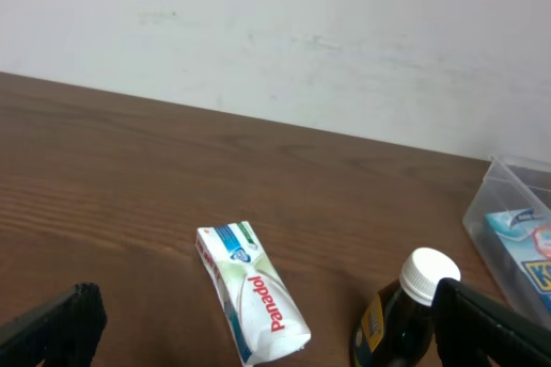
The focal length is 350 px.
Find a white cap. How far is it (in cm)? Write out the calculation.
Location: (429, 266)
Edges: (407, 294), (446, 255)
Span in pixels = √((446 − 407)² + (294 − 255)²) = 55 px
Real span ≈ 3.5 cm
Distance = focal length × real span / span in pixels = 350 × 3.5 / 55 = 22.3 cm
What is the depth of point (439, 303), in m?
0.092
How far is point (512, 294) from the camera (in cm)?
34.8
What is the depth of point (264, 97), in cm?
59.8
